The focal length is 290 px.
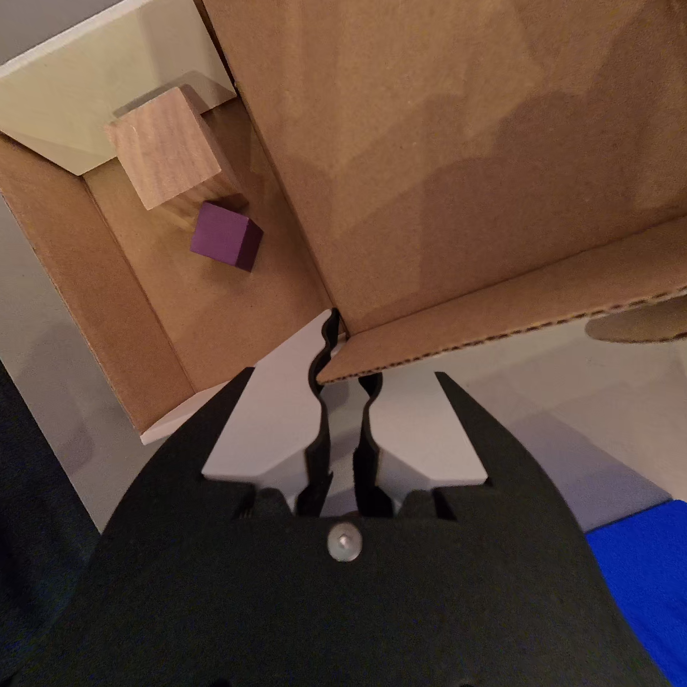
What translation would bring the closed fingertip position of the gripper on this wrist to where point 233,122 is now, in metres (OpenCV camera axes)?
(-0.062, -0.110, 0.010)

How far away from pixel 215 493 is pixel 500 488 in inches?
2.39

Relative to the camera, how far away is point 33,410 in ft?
0.59

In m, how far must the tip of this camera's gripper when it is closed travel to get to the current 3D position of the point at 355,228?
0.05

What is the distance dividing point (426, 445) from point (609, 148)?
0.08 m

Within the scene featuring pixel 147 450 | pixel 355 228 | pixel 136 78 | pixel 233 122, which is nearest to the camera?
pixel 355 228

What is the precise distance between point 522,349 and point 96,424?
27.3 centimetres

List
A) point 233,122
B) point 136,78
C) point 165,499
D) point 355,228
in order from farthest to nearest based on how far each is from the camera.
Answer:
1. point 233,122
2. point 136,78
3. point 355,228
4. point 165,499

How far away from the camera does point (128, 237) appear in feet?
0.56

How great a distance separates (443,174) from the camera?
0.09m

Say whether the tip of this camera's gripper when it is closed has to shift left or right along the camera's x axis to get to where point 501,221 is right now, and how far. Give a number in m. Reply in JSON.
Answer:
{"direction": "right", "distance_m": 0.044}

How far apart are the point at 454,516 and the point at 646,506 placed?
0.23m

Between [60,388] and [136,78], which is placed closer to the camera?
[136,78]

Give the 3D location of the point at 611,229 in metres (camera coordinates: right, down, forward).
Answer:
(0.065, -0.027, 0.070)

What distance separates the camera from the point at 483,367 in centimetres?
18.1

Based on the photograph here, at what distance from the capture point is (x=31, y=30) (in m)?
0.16

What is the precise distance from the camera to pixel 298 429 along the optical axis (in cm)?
7.4

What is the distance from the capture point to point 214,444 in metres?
0.07

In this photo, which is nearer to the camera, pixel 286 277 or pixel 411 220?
pixel 411 220

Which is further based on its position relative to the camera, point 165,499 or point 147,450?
point 147,450

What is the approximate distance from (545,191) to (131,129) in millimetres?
164

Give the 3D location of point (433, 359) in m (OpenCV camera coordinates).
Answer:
(0.056, 0.010, 0.180)

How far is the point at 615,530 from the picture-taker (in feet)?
0.60

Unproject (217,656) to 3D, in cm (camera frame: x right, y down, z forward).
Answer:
(-1.7, 4.1, 3.8)

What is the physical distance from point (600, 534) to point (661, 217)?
21.5 cm

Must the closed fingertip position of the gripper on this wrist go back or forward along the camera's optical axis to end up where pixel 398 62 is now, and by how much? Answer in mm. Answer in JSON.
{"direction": "back", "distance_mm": 70}

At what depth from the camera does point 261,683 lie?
0.119 ft
